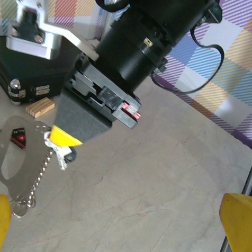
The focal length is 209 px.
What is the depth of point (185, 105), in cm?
69.5
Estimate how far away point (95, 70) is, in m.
0.156
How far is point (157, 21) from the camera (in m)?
0.167
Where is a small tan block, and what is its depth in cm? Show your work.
Location: (40, 106)
Opposite edges: (29, 113), (53, 101)
Apparent span = sqrt((53 - 29)^2 + (113 - 101)^2) = 27 px
Physical span: about 6.2 cm
Distance = focal length * physical span / apparent span = 209 * 6.2 / 27 = 48.0 cm
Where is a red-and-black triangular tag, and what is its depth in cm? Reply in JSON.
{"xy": [19, 136], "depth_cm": 40.1}
